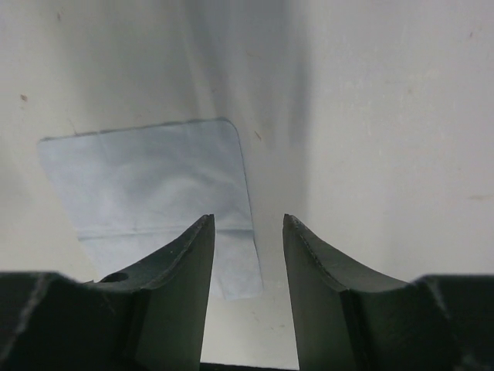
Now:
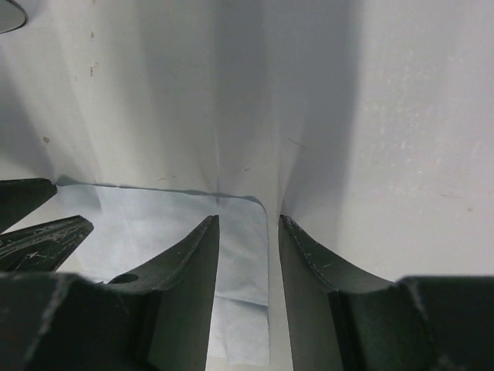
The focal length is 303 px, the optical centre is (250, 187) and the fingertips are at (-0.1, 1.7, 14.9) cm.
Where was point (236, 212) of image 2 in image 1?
[210, 135]
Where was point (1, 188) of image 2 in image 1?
out of view
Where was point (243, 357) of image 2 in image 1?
[238, 291]
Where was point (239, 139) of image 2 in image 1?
[204, 62]
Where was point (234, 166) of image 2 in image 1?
[203, 89]
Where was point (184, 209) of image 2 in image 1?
[162, 142]
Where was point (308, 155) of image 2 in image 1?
[266, 68]
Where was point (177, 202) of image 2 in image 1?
[155, 137]
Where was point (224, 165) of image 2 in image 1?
[194, 91]
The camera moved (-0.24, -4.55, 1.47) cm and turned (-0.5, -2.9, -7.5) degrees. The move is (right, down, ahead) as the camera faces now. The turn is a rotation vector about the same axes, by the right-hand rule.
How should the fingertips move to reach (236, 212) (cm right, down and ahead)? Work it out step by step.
Match in image 1: (210, 135)
Lens distortion: small
Without the rotation = (210, 135) rotated by (0.5, 2.9, 7.5) degrees = (233, 129)
Disparity in y = 129 - 212 = -83 px
Pixels from centre = 129 - 187 = -58 px
Depth = (focal length * move down - pixels from centre * move ahead) / disparity = (303 * (-4.55) - (-58) * 1.47) / (-83) = (-1378.65 - (-85.26)) / (-83) = -1293.39 / (-83) = 15.6 cm
Right of the camera = (x - centre x) * depth / focal length = (236 - 250) * 15.6 / 303 = -0.7 cm
Down from the camera = (y - centre y) * depth / focal length = (212 - 187) * 15.6 / 303 = 1.3 cm
From the fingertips = (right, down, depth) - fingertips = (-0.7, 1.3, 15.6) - (-0.1, 1.7, 14.9) = (-0.6, -0.4, 0.7) cm
If I closed now, would that point be between the fingertips? maybe
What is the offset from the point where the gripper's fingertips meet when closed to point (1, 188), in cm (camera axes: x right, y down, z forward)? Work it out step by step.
Match in image 1: out of view, so can't triangulate
Estimated depth ≈ 15.8 cm
Right of the camera ≈ -13.2 cm
Down from the camera ≈ 0.0 cm
From the fingertips = (right, down, depth) - fingertips = (-13.2, 0.0, 15.8) - (-0.1, 1.7, 14.9) = (-13.1, -1.7, 0.9) cm
If I closed now, would that point be between the fingertips? no
